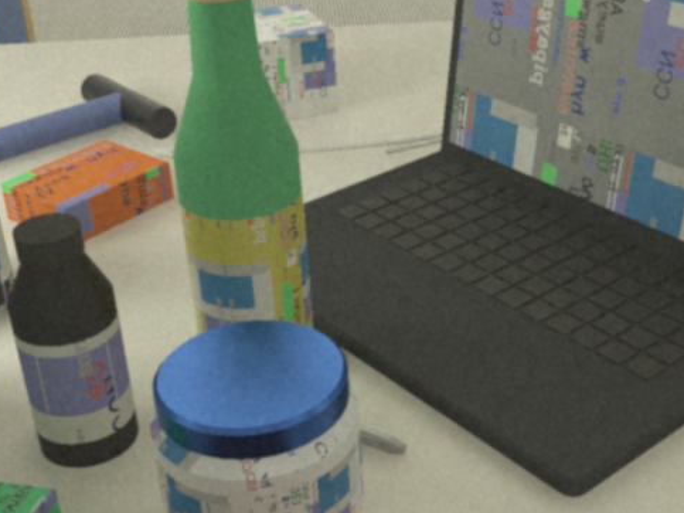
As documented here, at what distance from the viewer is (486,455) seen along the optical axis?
1.772 feet

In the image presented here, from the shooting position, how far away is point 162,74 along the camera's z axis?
1.037 m

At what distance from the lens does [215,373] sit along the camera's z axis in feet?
1.422

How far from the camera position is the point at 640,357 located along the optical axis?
1.907 ft

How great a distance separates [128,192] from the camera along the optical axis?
0.773 m

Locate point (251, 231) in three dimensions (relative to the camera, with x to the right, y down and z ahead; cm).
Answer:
(-4.2, -1.2, 52.5)

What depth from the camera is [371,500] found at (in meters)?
0.517

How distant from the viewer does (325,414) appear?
16.31 inches

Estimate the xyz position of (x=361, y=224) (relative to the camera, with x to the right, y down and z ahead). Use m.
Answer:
(0.013, -0.021, 0.730)

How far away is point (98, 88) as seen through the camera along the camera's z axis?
946 millimetres

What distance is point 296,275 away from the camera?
0.552 meters
